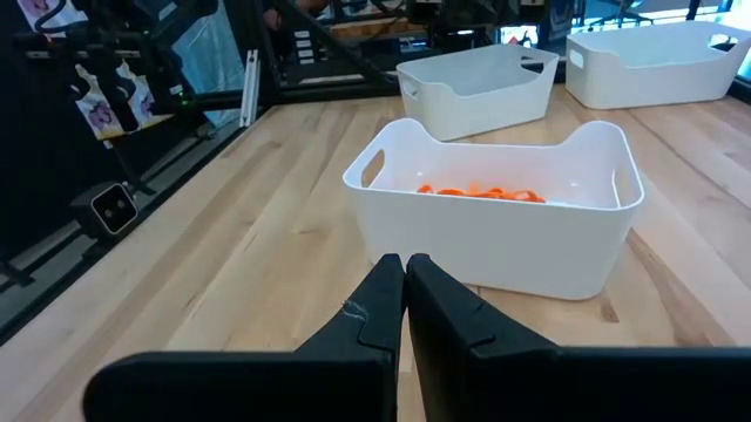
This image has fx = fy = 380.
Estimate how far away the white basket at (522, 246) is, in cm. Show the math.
Actual size ≈ 17.2 cm
Opposite edges: (354, 206), (633, 211)
Size in pixels = √((633 − 354)² + (211 − 206)²) = 279 px
Depth = focal length × actual size / size in pixels = 380 × 17.2 / 279 = 23.4 cm
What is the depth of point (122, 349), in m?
0.278
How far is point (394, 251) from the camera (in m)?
0.294
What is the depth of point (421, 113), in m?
0.513
